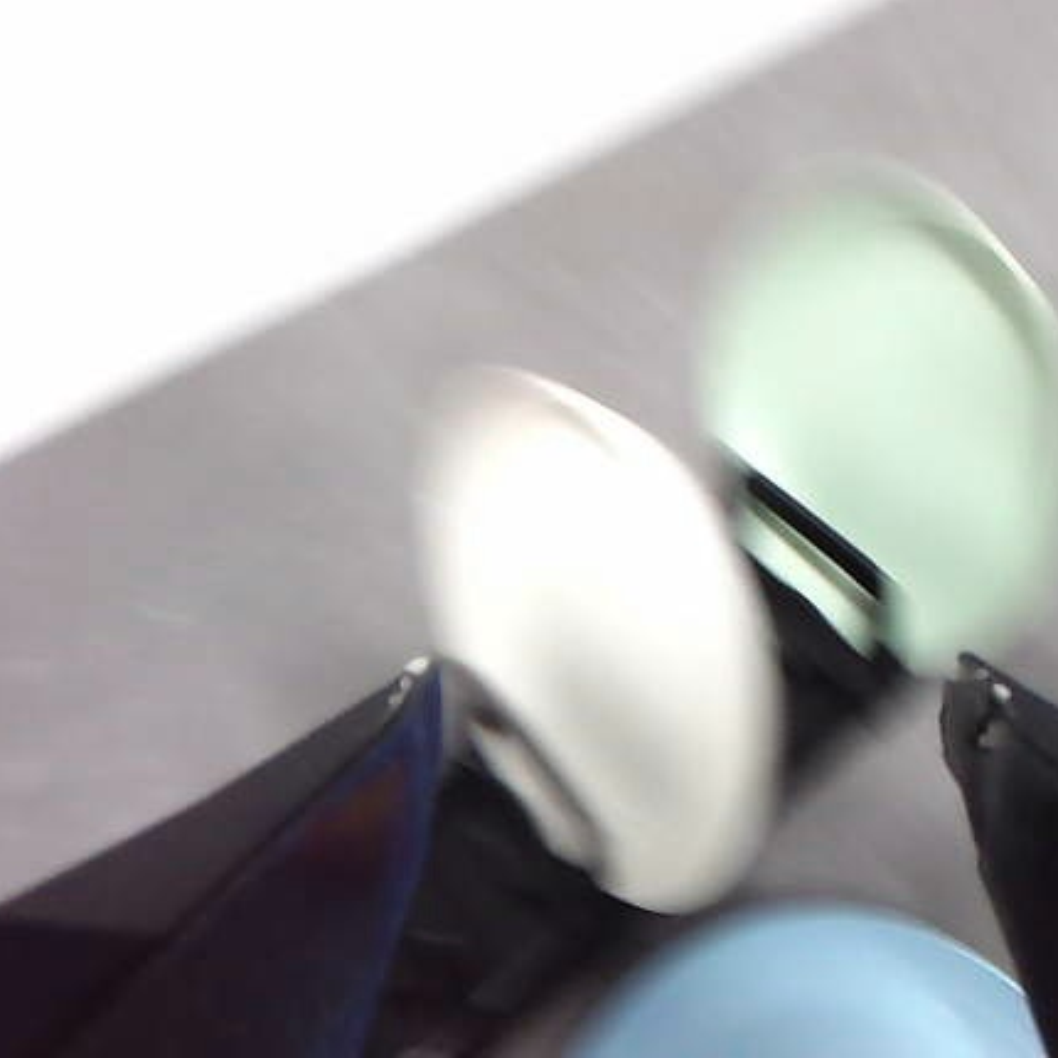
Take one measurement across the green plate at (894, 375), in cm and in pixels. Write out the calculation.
Real size ≈ 14.0 cm
Edge pixels: (799, 502), (1045, 296)
Apparent size = √((1045 - 799)² + (502 - 296)²) = 321 px
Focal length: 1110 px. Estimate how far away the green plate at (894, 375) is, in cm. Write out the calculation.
Depth = focal length × real size / apparent size = 1110 × 14.0 / 321 = 48.4 cm
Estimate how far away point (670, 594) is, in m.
0.400
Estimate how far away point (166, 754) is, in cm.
54.5
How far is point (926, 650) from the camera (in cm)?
51.0
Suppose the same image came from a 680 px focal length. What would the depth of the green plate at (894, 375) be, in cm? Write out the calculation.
Depth = focal length × real size / apparent size = 680 × 14.0 / 321 = 29.7 cm
